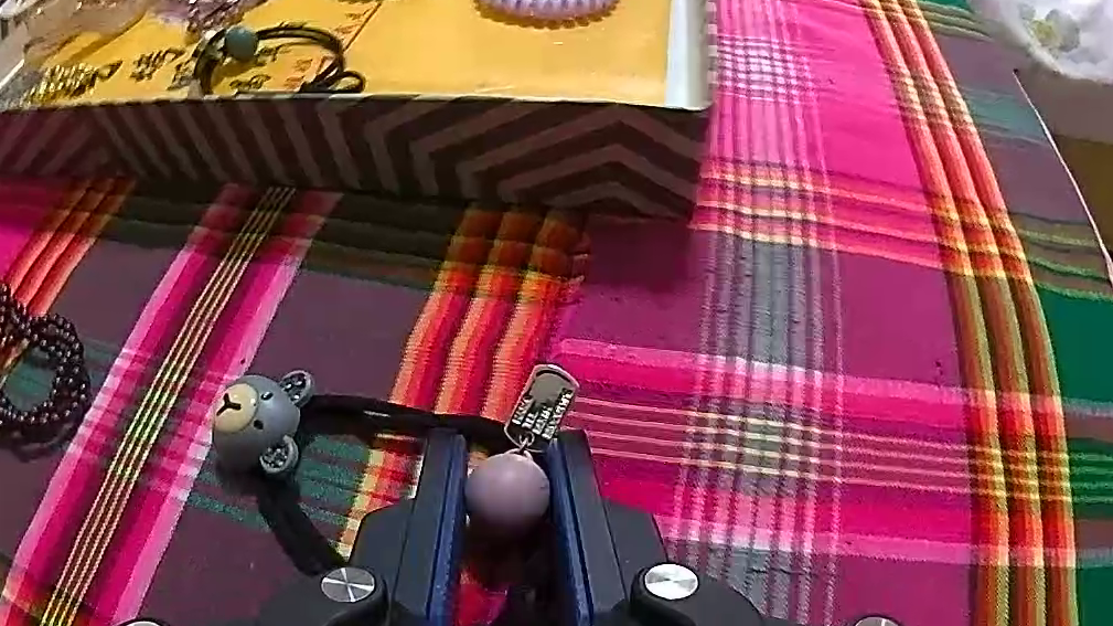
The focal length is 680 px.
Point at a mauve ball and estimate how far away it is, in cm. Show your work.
Position in the image: (507, 494)
Edge pixels: (498, 453), (518, 535)
Size in pixels = sqrt((518 - 498)**2 + (535 - 453)**2) = 84 px
Real size ~ 1.4 cm
Depth = focal length * real size / size in pixels = 680 * 1.4 / 84 = 11.3 cm
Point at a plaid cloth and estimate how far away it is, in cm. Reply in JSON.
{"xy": [837, 426], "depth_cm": 12.9}
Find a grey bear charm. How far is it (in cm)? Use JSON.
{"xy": [260, 418], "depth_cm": 12.6}
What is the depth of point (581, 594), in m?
0.076
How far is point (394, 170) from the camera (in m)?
0.171
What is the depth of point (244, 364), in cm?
15.0
